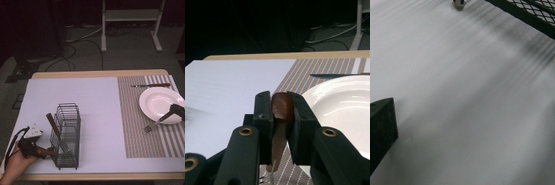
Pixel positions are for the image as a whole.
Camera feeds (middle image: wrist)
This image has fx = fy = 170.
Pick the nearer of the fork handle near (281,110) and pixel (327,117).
The fork handle near (281,110).
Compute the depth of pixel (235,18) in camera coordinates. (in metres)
1.547 m.
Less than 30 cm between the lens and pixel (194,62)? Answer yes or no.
No.
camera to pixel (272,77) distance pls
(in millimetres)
452 mm.
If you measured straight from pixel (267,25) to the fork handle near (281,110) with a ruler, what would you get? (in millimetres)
1663 mm.
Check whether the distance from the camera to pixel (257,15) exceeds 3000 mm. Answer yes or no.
No.
